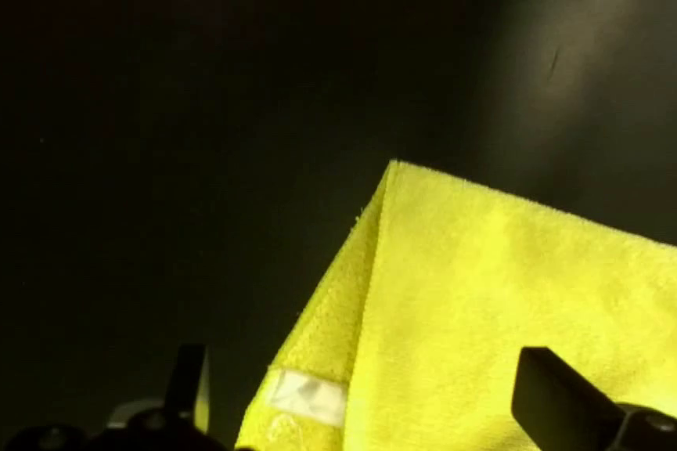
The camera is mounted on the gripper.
- the white tag @ (309, 396) real width (m): 0.020
- object length the white tag @ (309, 396) (m): 0.035
- depth to the white tag @ (309, 396) (m): 0.269
